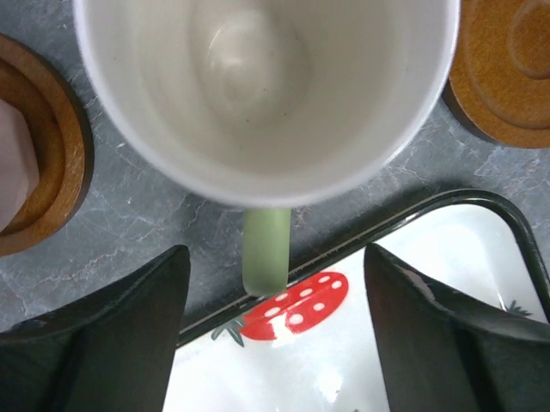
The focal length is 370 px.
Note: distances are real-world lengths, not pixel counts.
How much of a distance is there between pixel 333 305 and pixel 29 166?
0.166 m

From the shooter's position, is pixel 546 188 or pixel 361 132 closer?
pixel 361 132

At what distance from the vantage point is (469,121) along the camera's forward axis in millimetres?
186

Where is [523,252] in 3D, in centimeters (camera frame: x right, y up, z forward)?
(13.7, -2.6, 20.1)

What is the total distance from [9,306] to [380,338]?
197 millimetres

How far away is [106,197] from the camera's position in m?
0.193

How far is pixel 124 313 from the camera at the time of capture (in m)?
0.087

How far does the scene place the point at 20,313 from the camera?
0.204 m

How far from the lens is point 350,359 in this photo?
8.71 inches

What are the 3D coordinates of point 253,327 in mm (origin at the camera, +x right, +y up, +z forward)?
(-12, -69, 211)

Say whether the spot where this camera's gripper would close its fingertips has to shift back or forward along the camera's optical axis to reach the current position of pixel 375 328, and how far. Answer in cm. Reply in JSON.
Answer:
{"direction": "back", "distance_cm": 1.8}

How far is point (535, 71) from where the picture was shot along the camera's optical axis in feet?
0.612

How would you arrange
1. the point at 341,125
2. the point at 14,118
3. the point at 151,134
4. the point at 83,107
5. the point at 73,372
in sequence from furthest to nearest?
the point at 83,107, the point at 14,118, the point at 341,125, the point at 151,134, the point at 73,372

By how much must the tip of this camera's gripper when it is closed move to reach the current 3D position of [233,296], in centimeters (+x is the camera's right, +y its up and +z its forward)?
(-2.4, -3.2, 6.1)

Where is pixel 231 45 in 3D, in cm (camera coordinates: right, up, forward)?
(-2.0, 7.5, 17.3)

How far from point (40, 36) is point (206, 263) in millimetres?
136

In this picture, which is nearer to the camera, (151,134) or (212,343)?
(151,134)

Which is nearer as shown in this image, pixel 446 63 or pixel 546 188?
pixel 446 63

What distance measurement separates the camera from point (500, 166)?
0.670ft

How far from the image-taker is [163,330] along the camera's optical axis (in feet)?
0.379

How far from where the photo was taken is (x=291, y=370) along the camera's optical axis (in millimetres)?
220

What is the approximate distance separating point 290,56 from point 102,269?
14.8 centimetres

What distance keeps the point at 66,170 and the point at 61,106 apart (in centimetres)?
2.9

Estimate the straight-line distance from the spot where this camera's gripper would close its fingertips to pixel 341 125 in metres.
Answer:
0.062

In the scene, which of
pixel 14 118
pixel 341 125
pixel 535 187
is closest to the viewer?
pixel 341 125

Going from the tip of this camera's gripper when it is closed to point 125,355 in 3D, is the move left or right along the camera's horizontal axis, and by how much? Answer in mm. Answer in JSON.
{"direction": "left", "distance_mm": 35}

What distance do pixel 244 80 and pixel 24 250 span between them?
0.477 ft
